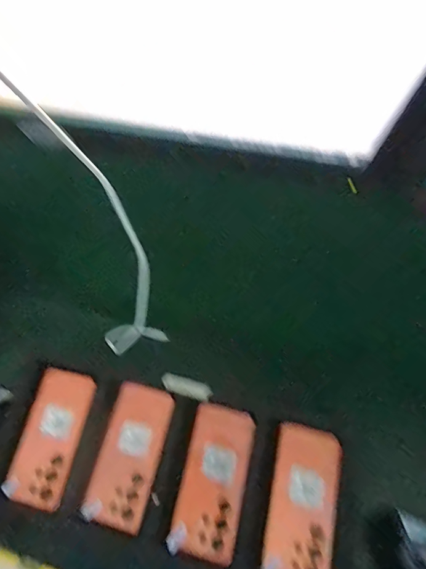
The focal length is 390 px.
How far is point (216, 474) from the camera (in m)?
0.51
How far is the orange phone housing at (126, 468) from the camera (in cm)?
52.9
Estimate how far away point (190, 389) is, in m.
0.55
